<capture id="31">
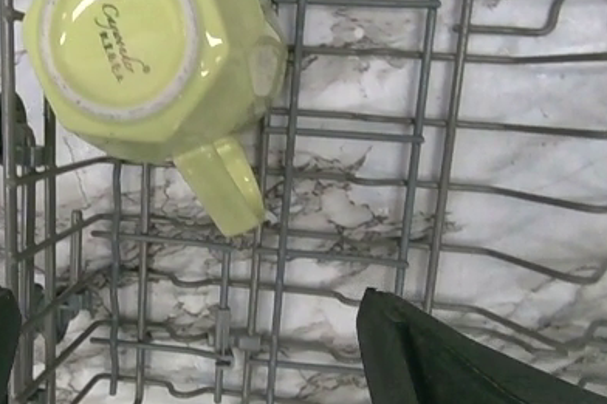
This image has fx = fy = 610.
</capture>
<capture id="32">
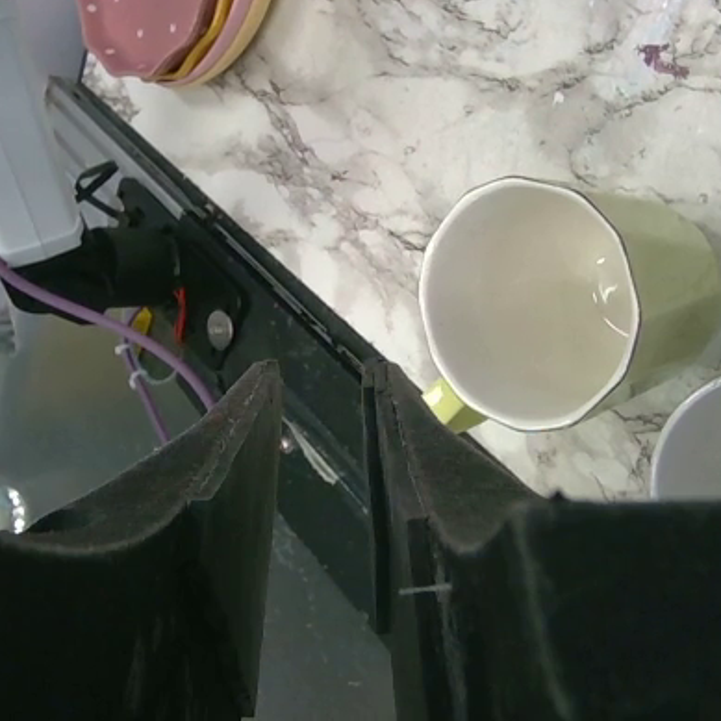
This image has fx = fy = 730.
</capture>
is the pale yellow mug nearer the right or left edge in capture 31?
Left
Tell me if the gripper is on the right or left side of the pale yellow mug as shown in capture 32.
Left
